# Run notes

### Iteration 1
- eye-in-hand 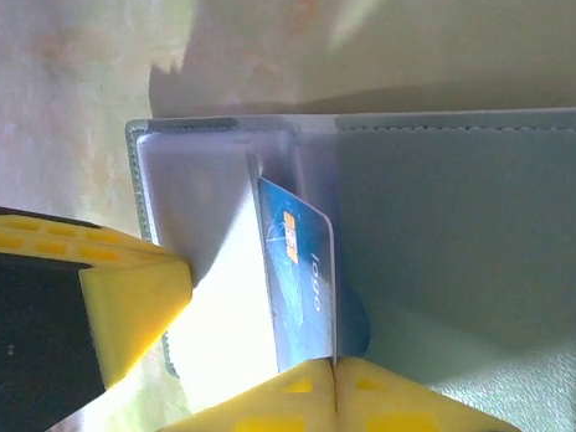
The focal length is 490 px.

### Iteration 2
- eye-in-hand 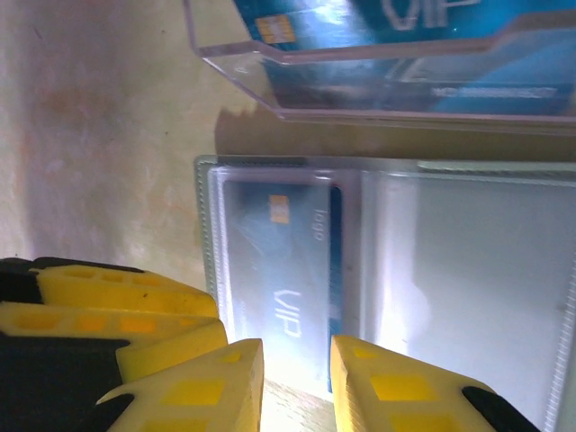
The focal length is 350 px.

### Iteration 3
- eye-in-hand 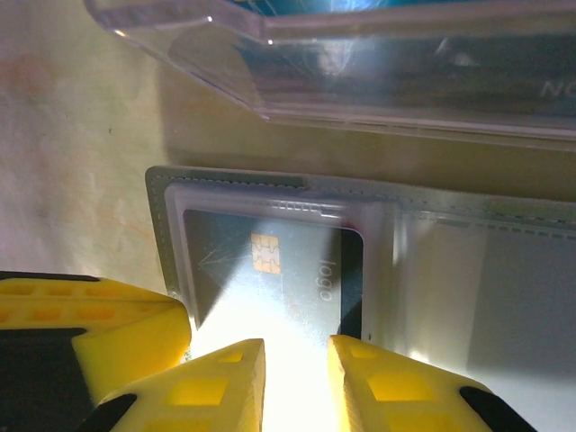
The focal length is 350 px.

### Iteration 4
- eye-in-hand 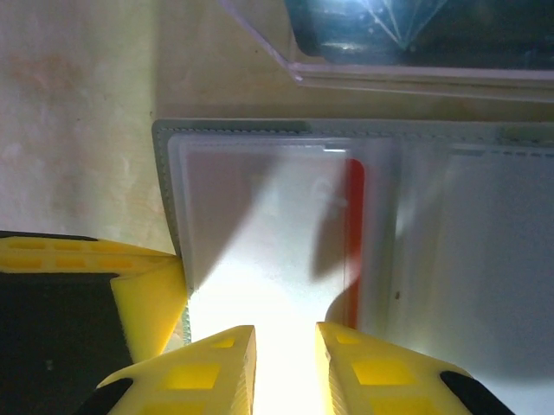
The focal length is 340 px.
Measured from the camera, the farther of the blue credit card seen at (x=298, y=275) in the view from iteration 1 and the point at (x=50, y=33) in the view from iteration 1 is the point at (x=50, y=33) in the view from iteration 1.
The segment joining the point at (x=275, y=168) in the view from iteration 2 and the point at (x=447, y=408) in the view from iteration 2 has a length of 99 mm.
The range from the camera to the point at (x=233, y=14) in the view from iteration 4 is 94 mm.
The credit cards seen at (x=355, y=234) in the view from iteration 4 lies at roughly 80 mm from the camera.
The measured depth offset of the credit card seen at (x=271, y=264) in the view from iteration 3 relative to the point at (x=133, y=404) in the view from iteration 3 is 34 mm.
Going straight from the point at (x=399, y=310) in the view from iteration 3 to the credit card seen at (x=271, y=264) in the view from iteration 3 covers 34 mm.
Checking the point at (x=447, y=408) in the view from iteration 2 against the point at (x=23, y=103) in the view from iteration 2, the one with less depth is the point at (x=447, y=408) in the view from iteration 2.
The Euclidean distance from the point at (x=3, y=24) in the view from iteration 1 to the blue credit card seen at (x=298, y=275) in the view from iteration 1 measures 246 mm.
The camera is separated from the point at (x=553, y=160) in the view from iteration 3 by 66 mm.
